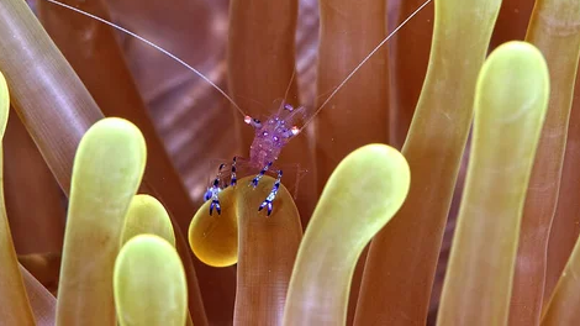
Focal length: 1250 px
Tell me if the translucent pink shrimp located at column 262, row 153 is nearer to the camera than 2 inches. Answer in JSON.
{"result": false}
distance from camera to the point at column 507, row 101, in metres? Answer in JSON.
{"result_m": 0.073}
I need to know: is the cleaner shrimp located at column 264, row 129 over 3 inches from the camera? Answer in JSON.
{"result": true}
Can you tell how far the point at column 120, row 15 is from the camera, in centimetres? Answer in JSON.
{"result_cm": 10.6}
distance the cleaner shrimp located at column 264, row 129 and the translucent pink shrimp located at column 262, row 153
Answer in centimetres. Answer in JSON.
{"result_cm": 0.6}
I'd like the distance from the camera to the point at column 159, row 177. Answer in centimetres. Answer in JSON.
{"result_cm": 10.0}
